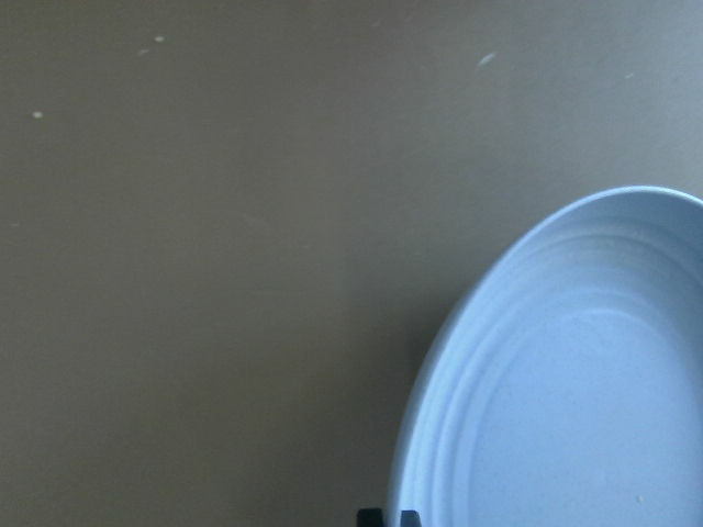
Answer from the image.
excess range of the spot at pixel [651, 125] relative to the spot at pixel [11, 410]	7.0 cm.
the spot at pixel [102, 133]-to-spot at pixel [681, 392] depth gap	3.7 cm.
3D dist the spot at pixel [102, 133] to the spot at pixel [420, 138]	12.3 cm.
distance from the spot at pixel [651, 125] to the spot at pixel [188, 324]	23.0 cm.
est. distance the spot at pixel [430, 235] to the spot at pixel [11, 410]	16.8 cm.
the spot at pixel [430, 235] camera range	21.6 cm.
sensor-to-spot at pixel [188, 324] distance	19.1 cm.
